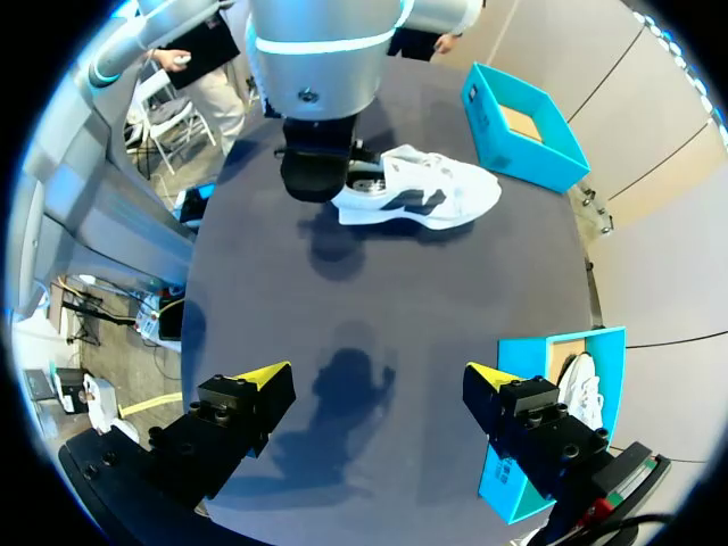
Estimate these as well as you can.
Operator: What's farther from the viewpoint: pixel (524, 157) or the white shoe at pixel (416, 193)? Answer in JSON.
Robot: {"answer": "pixel (524, 157)"}
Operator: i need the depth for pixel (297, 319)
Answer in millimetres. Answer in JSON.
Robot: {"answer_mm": 398}
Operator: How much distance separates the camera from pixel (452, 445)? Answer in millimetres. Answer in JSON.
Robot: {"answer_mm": 367}
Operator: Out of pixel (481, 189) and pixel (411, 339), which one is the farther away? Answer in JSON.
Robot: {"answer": "pixel (411, 339)"}
